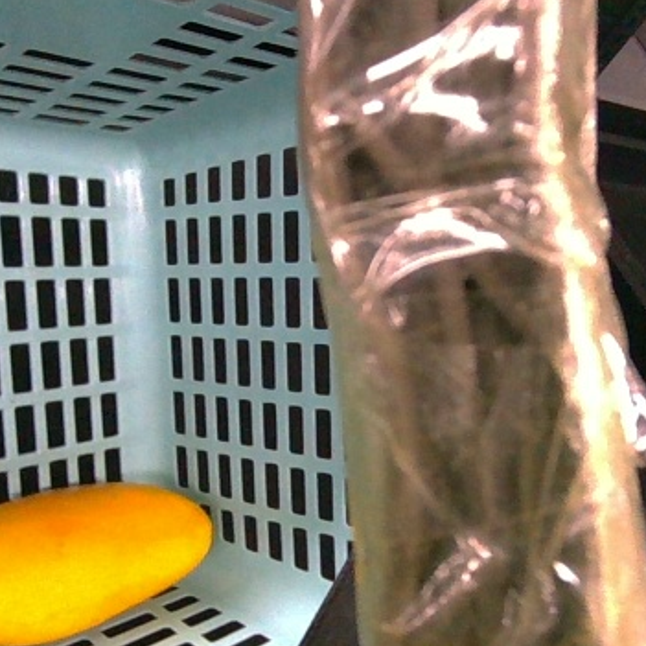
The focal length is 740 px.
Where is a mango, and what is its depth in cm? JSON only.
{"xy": [52, 564], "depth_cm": 29.0}
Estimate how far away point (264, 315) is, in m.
0.302
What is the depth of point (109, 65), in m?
0.242
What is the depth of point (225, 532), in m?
0.336
